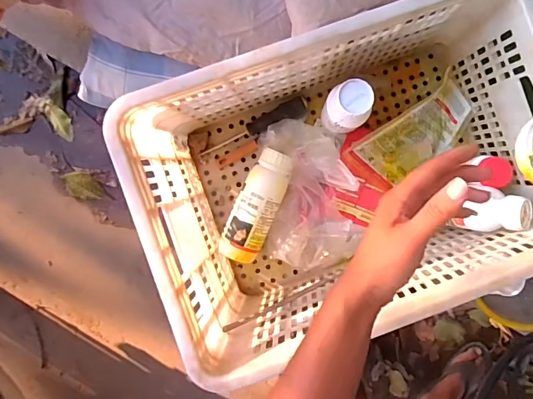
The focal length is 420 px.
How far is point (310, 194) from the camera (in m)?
0.64
